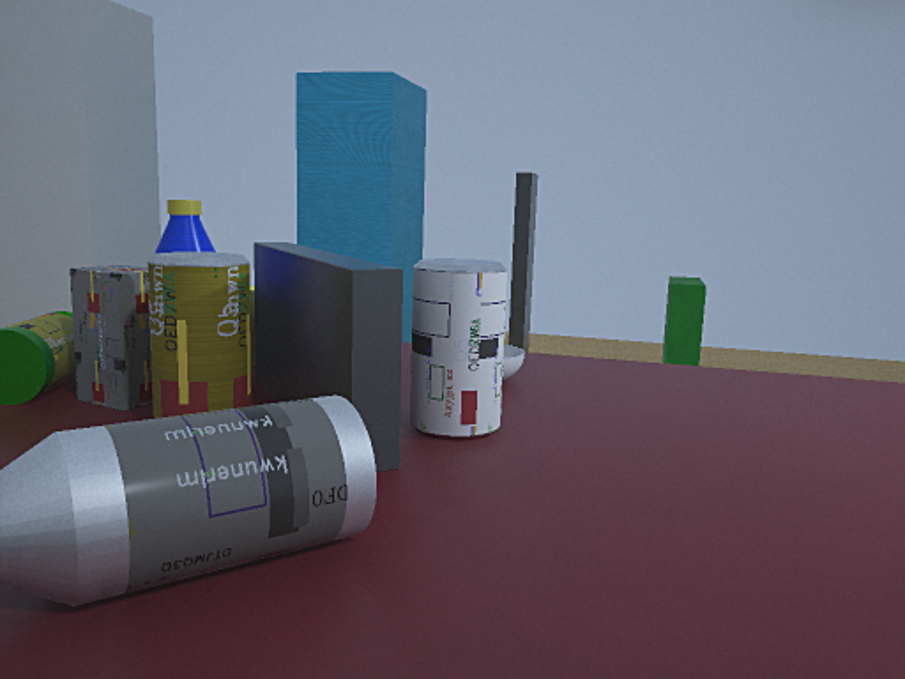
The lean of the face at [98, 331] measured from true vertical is 0 deg.
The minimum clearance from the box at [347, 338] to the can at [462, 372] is 1.5in.
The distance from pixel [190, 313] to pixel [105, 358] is 5.0in.
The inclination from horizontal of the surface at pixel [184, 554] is 69 deg.
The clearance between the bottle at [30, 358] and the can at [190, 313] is 4.2in.
